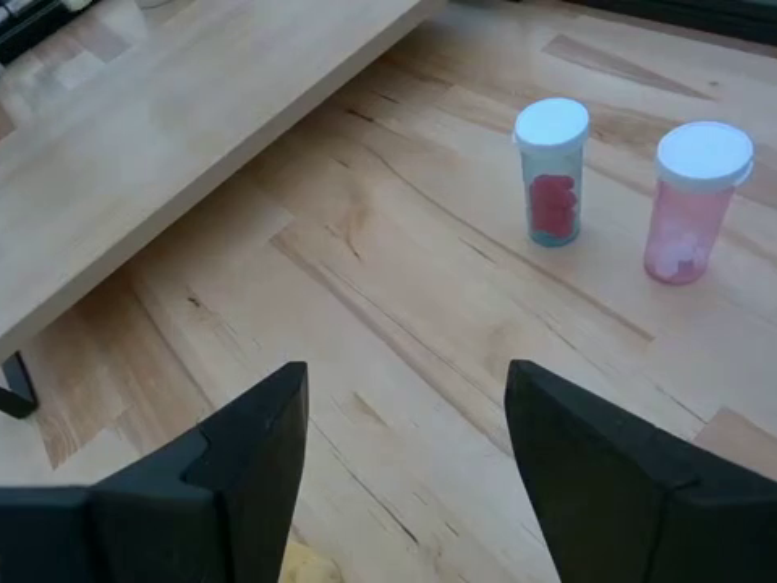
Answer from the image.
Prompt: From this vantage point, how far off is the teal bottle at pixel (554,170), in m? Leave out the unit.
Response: 0.20

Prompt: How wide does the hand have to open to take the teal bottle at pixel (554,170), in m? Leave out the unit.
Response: 0.02

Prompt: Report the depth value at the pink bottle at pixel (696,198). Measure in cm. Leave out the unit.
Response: 17

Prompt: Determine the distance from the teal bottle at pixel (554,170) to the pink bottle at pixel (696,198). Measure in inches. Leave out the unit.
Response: 2

